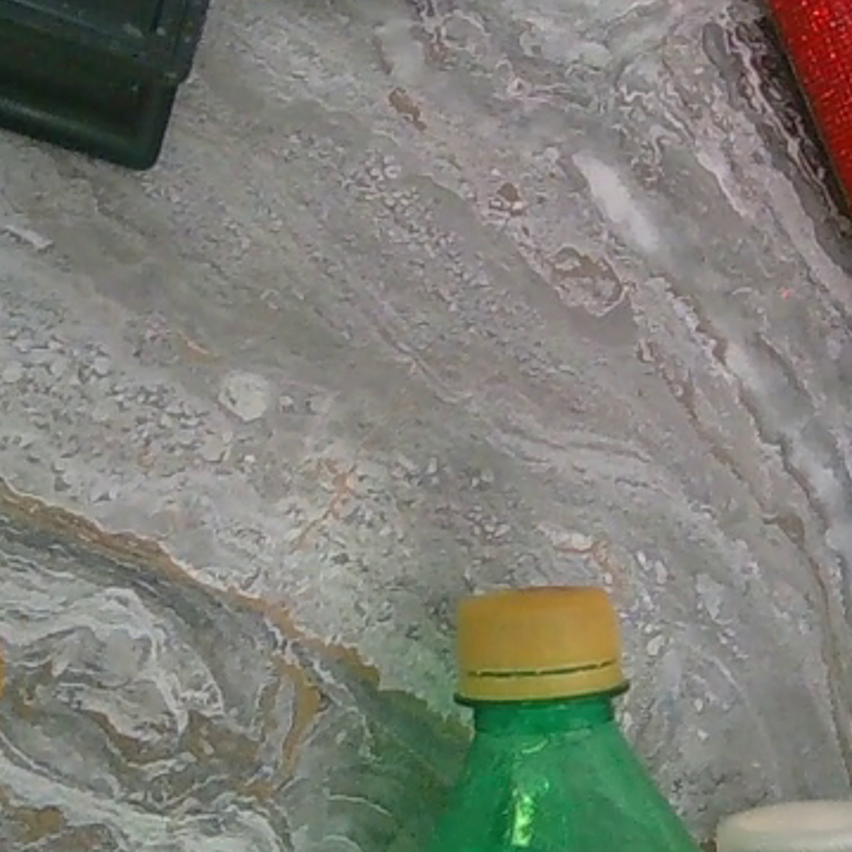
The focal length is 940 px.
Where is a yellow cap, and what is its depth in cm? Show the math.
Location: (539, 644)
Endpoints: (458, 650), (619, 637)
Size in pixels = √((619 - 458)² + (650 - 637)²) = 162 px
Actual size ≈ 3.0 cm
Depth = focal length · actual size / size in pixels = 940 · 3.0 / 162 = 17.4 cm
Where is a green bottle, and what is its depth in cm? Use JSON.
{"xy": [556, 793], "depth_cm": 15.6}
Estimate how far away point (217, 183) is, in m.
0.204
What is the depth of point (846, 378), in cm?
27.1
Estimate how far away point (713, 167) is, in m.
0.270
